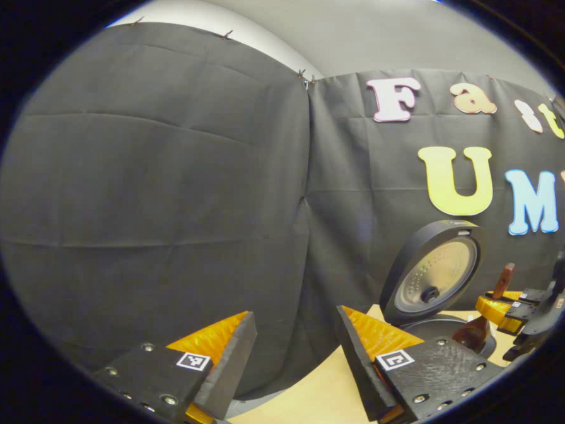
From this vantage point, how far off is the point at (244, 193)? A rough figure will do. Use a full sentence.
The camera's distance to the point at (244, 193) comes out to 72 centimeters.
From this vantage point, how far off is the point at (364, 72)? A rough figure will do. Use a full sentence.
The camera's distance to the point at (364, 72) comes out to 87 centimeters.
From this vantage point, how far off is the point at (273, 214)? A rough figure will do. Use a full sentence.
The camera's distance to the point at (273, 214) comes out to 81 centimeters.
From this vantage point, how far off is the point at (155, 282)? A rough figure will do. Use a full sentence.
The camera's distance to the point at (155, 282) comes out to 46 centimeters.
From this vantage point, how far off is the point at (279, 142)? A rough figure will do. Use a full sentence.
The camera's distance to the point at (279, 142) comes out to 88 centimeters.
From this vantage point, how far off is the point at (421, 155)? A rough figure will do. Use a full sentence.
The camera's distance to the point at (421, 155) comes out to 69 centimeters.
